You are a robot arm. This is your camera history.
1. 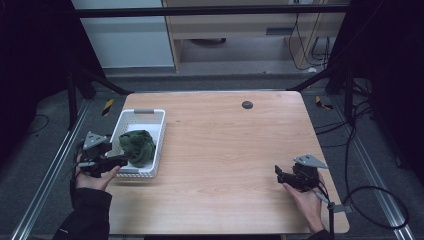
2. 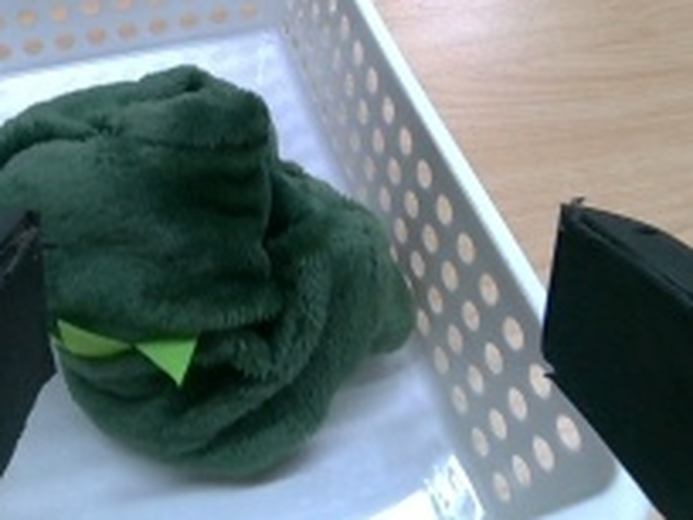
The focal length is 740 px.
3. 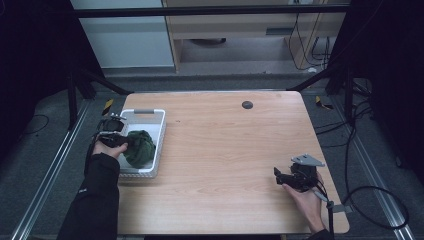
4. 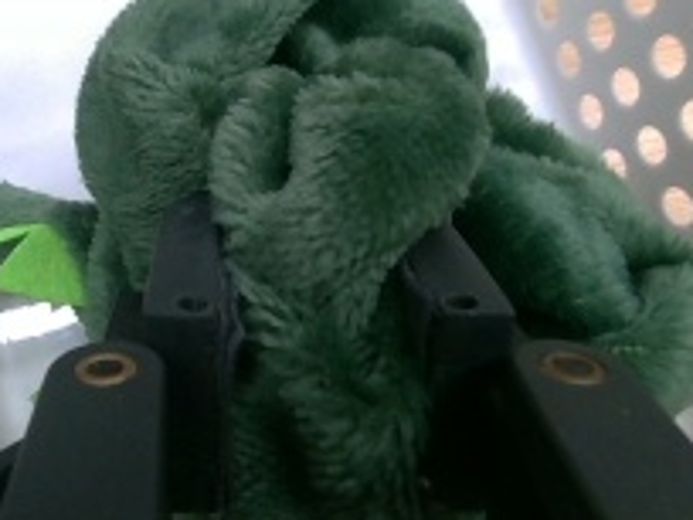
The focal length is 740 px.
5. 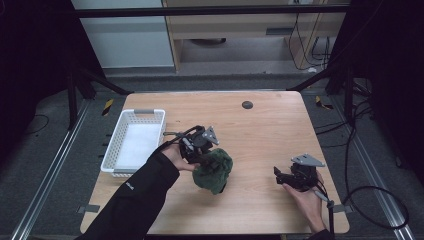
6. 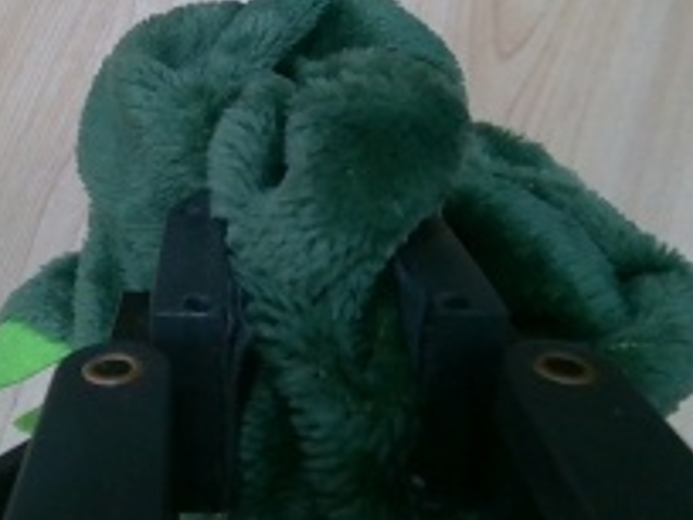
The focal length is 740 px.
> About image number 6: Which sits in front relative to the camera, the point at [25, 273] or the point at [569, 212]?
the point at [569, 212]
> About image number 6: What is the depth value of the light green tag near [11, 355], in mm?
around 108 millimeters
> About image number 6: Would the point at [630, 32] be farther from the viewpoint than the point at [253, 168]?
yes
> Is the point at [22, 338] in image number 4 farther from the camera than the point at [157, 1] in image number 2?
no
